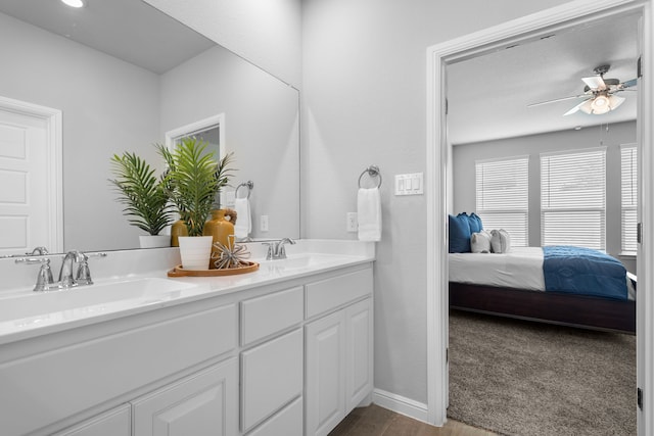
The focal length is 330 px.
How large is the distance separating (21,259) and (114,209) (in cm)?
33

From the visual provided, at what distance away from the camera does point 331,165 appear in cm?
210

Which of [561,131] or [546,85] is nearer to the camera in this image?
[546,85]

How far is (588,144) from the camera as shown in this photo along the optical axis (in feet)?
16.7

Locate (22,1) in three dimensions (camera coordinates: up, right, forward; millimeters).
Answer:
(700, -982, 1069)

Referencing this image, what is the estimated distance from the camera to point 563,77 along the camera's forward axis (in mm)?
3379

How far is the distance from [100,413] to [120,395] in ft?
0.15

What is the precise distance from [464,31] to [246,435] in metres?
1.99

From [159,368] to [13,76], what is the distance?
39.8 inches

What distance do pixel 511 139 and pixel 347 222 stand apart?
5036 mm

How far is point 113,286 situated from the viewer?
1107 millimetres

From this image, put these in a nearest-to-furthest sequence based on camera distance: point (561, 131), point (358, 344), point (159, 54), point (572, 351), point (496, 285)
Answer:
point (159, 54) → point (358, 344) → point (572, 351) → point (496, 285) → point (561, 131)

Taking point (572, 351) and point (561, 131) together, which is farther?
point (561, 131)

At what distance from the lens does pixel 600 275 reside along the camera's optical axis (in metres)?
2.96

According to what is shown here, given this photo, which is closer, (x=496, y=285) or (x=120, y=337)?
(x=120, y=337)

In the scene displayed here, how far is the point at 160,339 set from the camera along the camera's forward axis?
84cm

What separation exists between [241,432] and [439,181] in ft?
4.56

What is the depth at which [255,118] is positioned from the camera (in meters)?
1.95

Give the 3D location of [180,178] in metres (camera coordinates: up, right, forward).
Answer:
(0.16, -0.61, 1.37)

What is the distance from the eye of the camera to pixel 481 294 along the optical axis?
3512 mm

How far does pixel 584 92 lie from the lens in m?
3.65

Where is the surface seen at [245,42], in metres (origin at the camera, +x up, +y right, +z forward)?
(0.98, -0.45, 1.85)

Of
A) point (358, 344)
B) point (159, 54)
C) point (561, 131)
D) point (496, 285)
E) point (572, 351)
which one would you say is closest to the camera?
point (159, 54)
